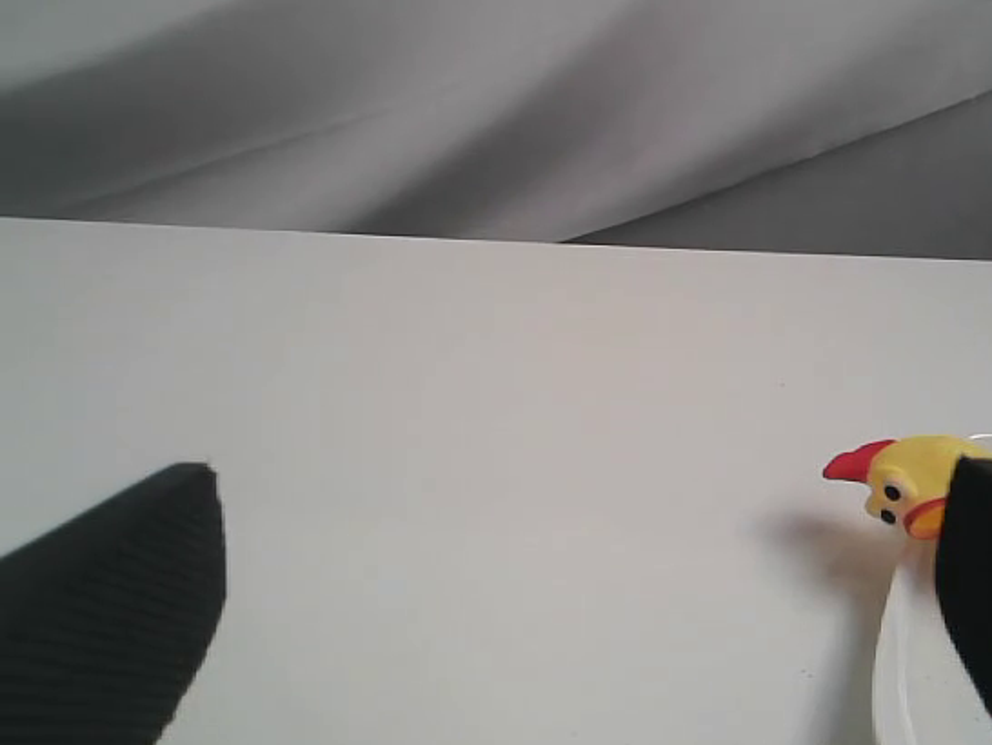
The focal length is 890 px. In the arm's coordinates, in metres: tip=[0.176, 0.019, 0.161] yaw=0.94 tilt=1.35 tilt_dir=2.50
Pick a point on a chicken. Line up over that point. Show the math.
Chicken: at (905, 471)
Spot straight below the gripper: below the image
Error right in the image ≈ 0.132 m
Error up in the image ≈ 0.178 m
Image right, in the arm's axes = (cos(yaw), sin(yaw)) = (cos(0.94), sin(0.94)) = (0.590, 0.808)
Image up, in the arm's axes = (-sin(yaw), cos(yaw)) = (-0.808, 0.590)
Move = error right × image right + error up × image up = 0.132 × (0.590, 0.808) + 0.178 × (-0.808, 0.590) = (-0.066, 0.212) m
Goal = tip + move = (0.176, 0.019) + (-0.066, 0.212) = (0.110, 0.231) m
Length of the move = √((-0.066)² + 0.212²) = 0.222 m
Lined up to begin with (within 0.02 m)? 0.222 ≥ 0.02, so no
